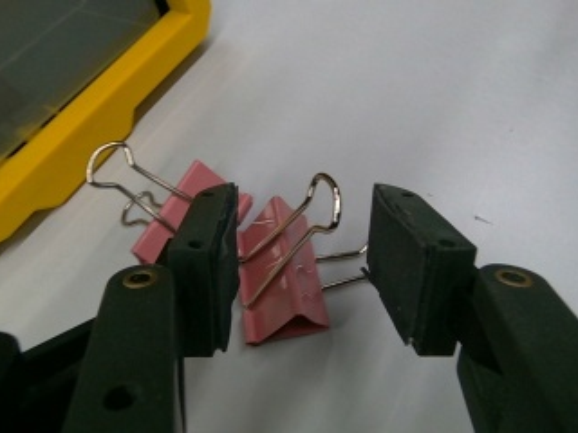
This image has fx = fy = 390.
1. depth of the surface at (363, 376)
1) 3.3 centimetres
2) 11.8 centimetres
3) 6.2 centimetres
2)
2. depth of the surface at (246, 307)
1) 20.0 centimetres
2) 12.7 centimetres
2)
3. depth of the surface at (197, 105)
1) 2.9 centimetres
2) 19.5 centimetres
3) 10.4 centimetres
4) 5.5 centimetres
2)
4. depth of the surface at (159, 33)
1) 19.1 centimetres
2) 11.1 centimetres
1)
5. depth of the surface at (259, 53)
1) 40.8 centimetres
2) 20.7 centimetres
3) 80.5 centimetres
2)
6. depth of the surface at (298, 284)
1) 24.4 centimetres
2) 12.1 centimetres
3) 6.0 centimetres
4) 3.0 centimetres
2)
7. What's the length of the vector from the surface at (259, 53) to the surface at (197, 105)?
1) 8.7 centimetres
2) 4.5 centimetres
2)
